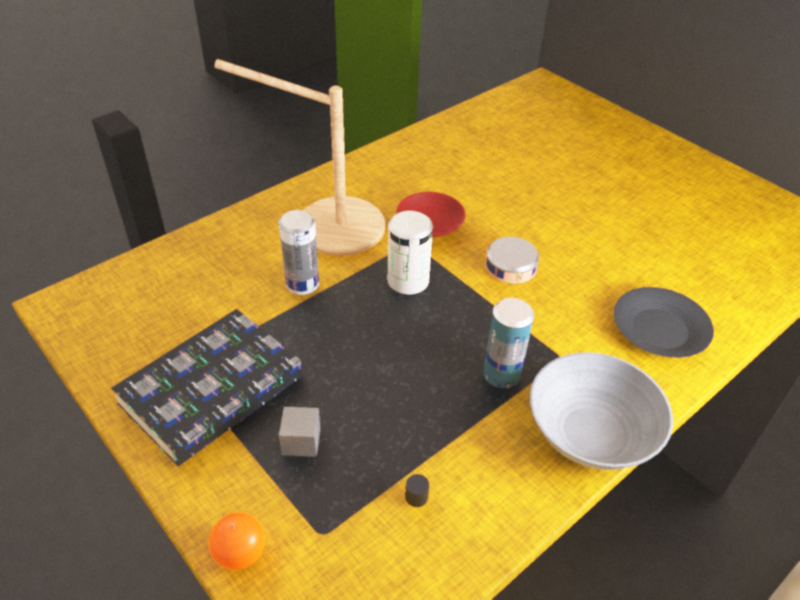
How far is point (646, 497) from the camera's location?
1912mm

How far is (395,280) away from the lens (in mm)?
1155

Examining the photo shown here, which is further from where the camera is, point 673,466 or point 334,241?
point 673,466

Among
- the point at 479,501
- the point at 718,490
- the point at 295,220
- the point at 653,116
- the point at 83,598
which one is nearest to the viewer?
the point at 479,501

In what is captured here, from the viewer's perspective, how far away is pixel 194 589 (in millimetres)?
1712

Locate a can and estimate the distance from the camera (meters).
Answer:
(512, 260), 1.184 meters

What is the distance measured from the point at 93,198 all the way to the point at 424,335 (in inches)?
81.30

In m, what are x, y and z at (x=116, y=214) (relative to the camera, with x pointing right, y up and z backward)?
(-1.034, 0.312, -2.684)

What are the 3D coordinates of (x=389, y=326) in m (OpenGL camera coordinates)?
(-0.016, -0.040, -1.122)

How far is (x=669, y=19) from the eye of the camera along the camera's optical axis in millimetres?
1424

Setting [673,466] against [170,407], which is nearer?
[170,407]

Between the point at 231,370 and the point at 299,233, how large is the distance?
0.22 m

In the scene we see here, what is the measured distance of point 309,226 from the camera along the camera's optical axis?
108.0cm

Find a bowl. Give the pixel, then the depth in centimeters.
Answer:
[437, 210], 132.0 centimeters

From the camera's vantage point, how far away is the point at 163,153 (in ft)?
9.73

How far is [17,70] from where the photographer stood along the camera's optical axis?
3.42 metres

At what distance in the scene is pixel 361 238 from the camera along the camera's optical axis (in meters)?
1.25

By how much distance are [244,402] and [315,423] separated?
0.354 feet

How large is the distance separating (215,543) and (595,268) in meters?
0.74
